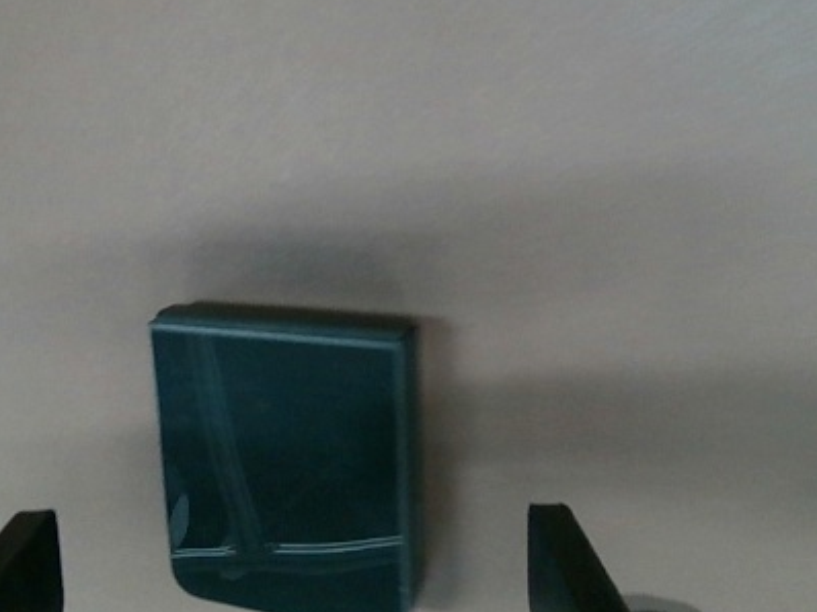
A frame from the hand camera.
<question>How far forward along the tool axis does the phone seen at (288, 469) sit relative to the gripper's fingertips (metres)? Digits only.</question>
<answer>0.040</answer>
